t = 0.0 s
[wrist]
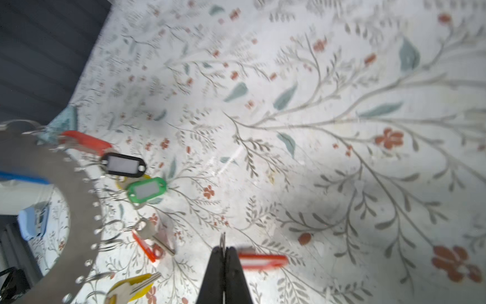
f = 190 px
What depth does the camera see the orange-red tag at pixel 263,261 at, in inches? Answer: 6.3 inches
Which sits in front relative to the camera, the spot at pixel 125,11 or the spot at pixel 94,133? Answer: The spot at pixel 94,133
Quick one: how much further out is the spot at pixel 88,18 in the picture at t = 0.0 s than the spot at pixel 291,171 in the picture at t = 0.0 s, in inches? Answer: 14.9 inches
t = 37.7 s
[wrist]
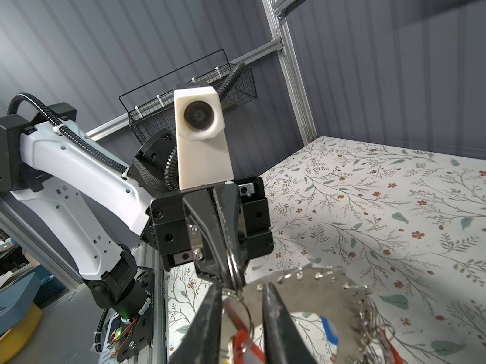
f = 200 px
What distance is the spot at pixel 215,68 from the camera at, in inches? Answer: 27.3 inches
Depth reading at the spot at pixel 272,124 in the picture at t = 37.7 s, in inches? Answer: 33.2 inches
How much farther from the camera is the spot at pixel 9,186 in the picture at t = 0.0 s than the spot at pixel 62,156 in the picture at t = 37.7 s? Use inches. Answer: 2.0 inches
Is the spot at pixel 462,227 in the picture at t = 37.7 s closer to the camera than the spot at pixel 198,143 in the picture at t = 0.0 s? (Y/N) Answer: N
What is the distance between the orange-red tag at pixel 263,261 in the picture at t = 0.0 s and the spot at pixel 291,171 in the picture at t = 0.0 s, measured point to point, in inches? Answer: 2.9 inches
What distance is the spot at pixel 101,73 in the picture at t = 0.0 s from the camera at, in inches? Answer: 17.1 inches
